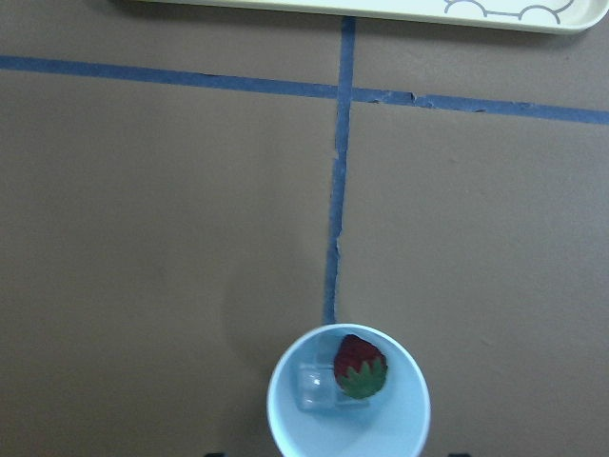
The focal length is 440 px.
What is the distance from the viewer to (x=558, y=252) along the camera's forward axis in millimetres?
306

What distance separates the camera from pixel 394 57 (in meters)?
0.315

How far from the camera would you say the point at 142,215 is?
0.299 meters

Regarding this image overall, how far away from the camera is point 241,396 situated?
0.951ft

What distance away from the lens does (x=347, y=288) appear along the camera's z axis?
29.9cm

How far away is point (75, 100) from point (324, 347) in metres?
0.238

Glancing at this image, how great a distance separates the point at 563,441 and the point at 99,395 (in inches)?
12.12

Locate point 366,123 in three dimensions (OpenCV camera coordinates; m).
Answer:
(0.043, -0.075, 0.310)

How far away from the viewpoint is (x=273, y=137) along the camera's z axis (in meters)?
0.307

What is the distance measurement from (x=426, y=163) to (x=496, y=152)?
0.164ft

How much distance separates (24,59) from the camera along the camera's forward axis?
0.306m

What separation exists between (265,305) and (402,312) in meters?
0.092

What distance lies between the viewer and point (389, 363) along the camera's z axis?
25.7 cm

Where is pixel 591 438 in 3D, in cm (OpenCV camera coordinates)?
(19.2, 13.9, 29.4)

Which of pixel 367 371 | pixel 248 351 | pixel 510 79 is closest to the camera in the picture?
pixel 367 371

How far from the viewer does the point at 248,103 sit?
30.9 cm

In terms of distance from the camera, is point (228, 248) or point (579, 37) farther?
point (579, 37)

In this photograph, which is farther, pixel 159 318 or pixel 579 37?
pixel 579 37

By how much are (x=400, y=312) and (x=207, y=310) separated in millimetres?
129

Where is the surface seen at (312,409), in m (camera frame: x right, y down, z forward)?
(0.005, 0.114, 0.282)

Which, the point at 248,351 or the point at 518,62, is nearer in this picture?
the point at 248,351

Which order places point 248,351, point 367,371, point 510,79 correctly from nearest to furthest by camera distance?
point 367,371
point 248,351
point 510,79

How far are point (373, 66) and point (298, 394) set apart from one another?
0.754 ft
